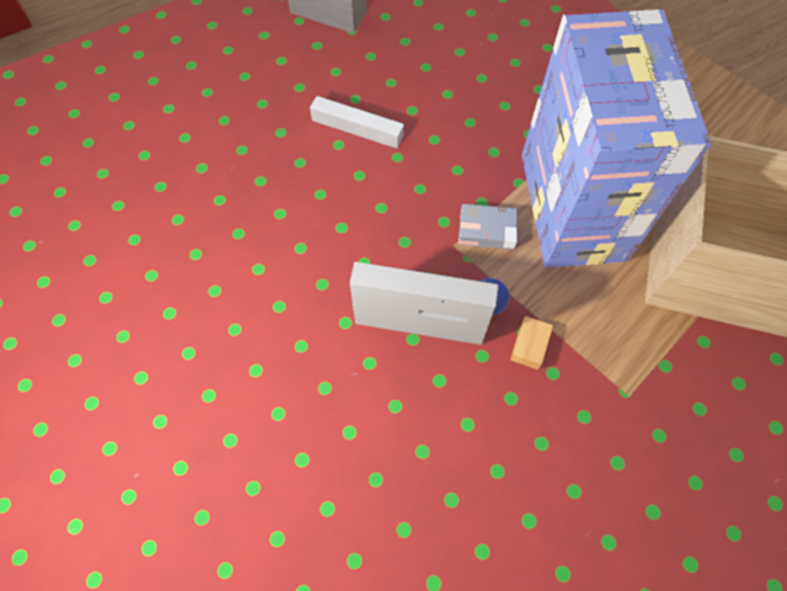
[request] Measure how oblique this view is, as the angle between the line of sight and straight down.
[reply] 25 deg
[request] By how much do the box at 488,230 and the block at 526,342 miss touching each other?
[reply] 0.094 m
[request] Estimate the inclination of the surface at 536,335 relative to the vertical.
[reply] 90 deg
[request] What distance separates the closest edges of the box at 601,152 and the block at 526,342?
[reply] 0.076 m
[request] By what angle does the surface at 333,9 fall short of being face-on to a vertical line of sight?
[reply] 90 deg
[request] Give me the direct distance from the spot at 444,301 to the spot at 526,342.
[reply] 0.125 m
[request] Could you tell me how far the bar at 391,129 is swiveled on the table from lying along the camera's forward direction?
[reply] 68 deg
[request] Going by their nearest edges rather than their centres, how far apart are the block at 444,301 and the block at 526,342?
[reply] 0.036 m
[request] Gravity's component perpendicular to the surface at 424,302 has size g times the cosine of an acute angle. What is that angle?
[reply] 90 deg
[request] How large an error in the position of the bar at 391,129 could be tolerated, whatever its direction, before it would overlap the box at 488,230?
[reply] 0.126 m
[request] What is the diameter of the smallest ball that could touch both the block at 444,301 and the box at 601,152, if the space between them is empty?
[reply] 0.106 m
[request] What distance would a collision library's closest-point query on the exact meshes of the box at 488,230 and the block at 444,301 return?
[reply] 0.099 m
